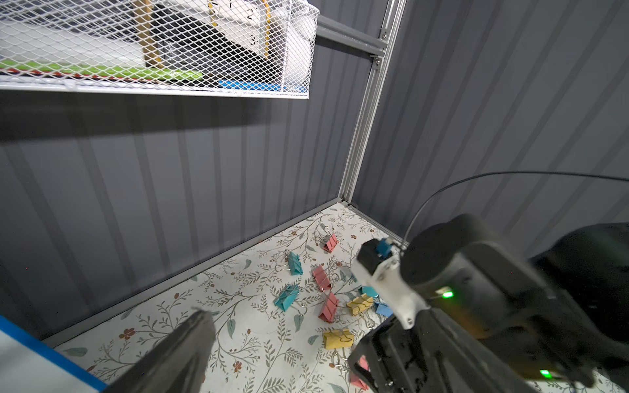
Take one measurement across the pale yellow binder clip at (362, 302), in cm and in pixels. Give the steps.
True span ≈ 5.0 cm
Edge pixels: (351, 310), (371, 297)
Span in pixels = √((371 − 351)² + (310 − 297)²) = 24 px
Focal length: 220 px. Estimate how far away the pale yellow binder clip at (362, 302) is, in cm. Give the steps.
Depth = focal length × true span / span in pixels = 220 × 5.0 / 24 = 45.8 cm
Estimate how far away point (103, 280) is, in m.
0.367
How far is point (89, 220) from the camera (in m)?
0.317
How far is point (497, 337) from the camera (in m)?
0.159
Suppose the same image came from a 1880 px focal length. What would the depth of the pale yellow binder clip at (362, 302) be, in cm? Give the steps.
Depth = focal length × true span / span in pixels = 1880 × 5.0 / 24 = 391.7 cm
